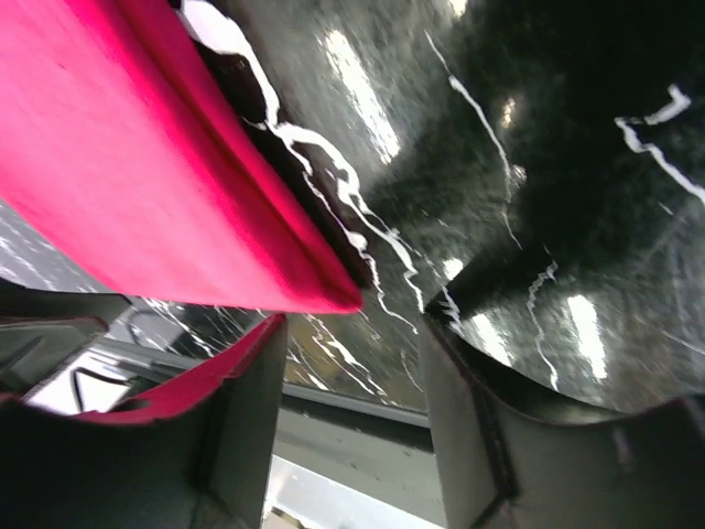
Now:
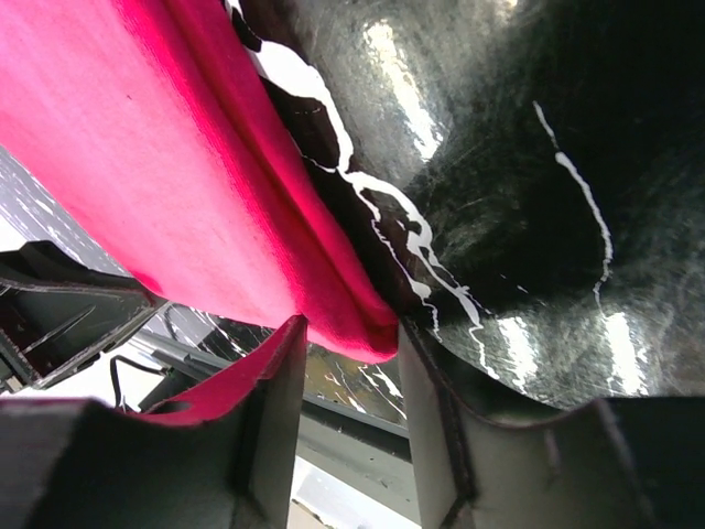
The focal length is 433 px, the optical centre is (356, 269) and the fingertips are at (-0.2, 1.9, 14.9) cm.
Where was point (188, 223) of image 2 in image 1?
[136, 201]
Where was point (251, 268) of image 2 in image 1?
[203, 241]
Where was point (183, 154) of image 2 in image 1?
[124, 125]
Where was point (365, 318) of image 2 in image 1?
[324, 279]
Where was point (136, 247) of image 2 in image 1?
[87, 239]
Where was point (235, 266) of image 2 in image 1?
[186, 242]
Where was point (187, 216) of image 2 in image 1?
[134, 194]
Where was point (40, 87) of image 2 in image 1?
out of view
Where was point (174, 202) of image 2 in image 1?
[120, 179]
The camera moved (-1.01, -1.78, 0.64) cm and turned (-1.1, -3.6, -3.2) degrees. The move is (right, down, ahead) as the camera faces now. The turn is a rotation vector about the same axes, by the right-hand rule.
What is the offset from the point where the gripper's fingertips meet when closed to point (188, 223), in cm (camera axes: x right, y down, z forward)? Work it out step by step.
Match in image 1: (136, 201)
Lens distortion: small
With the camera's turn undone = (136, 201) rotated by (1.1, 3.6, 3.2) degrees = (173, 183)
Shift in y = 183 − 223 = -40 px
Pixels from centre = 183 − 269 = -86 px
Depth = (focal length × move down − pixels from centre × move ahead) / shift = (433 × (-1.78) − (-86) × 0.64) / (-40) = (-770.74 − (-55.04)) / (-40) = -715.7 / (-40) = 17.9 cm
Right of the camera = (x − centre x) × depth / focal length = (188 − 356) × 17.9 / 433 = -6.9 cm
Down from the camera = (y − centre y) × depth / focal length = (223 − 269) × 17.9 / 433 = -1.9 cm
Offset = (right, down, depth) − fingertips = (-6.9, -1.9, 17.9) − (-0.2, 1.9, 14.9) = (-6.7, -3.8, 3.0) cm
Between the fingers? no
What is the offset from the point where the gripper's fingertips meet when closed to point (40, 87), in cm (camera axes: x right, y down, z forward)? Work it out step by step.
Match in image 1: out of view, so can't triangulate
Estimated depth ≈ 16.0 cm
Right of the camera ≈ -11.9 cm
Down from the camera ≈ -6.8 cm
Offset = (right, down, depth) − fingertips = (-11.9, -6.8, 16.0) − (-0.2, 1.9, 14.9) = (-11.7, -8.7, 1.1) cm
Between the fingers? no
